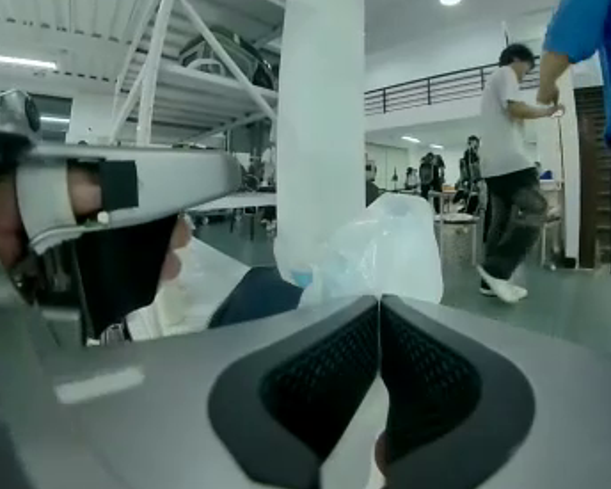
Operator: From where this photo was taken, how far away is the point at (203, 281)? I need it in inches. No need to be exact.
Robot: around 53 inches
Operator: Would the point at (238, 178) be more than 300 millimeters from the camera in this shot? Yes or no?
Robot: no
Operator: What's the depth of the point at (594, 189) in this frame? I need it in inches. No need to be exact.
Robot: around 49 inches
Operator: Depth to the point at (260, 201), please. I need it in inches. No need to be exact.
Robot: around 40 inches
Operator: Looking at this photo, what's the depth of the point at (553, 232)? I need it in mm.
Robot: around 1808 millimeters
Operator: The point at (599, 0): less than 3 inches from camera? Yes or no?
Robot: no
